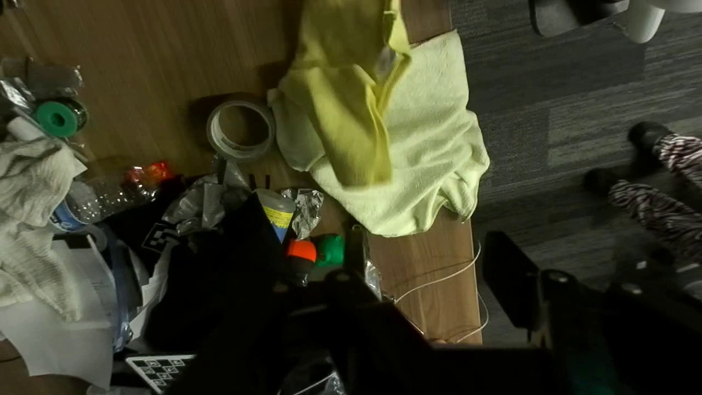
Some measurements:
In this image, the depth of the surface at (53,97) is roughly 54.2 cm.
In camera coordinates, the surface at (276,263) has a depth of 58.8 cm.
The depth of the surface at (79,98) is 55.3 cm.
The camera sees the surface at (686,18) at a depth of 131.1 cm.
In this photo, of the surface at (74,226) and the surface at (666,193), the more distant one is the surface at (666,193).
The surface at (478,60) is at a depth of 131.9 cm.
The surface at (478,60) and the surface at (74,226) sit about 120.5 cm from each other.
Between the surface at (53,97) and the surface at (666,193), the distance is 198.3 cm.
